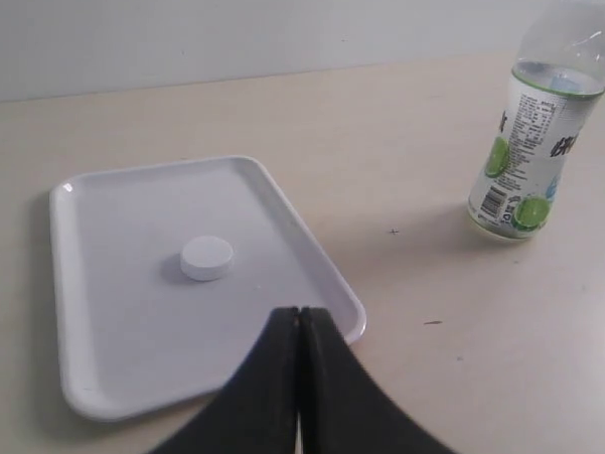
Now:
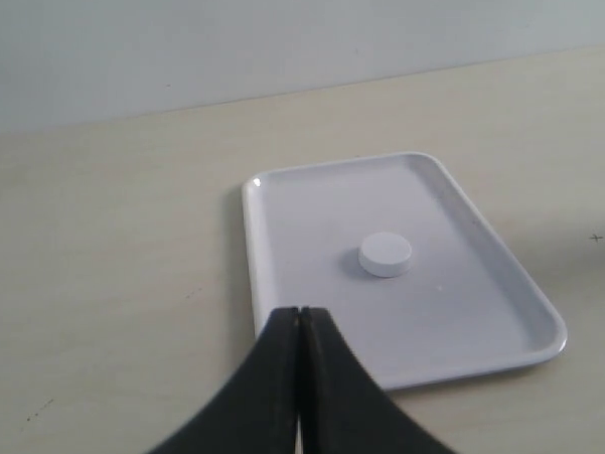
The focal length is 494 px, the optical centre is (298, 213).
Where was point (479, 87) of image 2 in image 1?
[300, 95]
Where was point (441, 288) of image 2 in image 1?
[260, 287]
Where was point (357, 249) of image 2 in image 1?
[178, 254]
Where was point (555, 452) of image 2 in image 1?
hidden
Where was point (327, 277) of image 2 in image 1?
[146, 285]
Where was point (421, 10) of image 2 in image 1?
[244, 18]
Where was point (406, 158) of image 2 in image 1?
[231, 162]
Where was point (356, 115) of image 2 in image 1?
[183, 118]
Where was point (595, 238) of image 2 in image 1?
[393, 232]
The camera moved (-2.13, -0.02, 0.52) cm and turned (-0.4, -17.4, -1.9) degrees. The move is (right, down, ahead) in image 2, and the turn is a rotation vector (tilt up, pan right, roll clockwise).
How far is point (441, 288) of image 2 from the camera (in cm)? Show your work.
Same point in image 1: (260, 287)
Lens distortion: small
Without the rotation = (260, 287) rotated by (0.4, 17.4, 1.9) degrees = (410, 286)
Disparity in x = 410 - 441 = -31 px
Pixels from centre = 410 - 298 = 112 px
Depth = (focal length · move right - pixels from centre · move ahead) / disparity = (494 · (-2.13) - 112 · 0.52) / (-31) = (-1052.22 - 58.24) / (-31) = -1110.46 / (-31) = 35.8 cm
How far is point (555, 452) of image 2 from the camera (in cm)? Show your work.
Same point in image 1: hidden, so can't triangulate
Depth by eye ≈ 26.5 cm
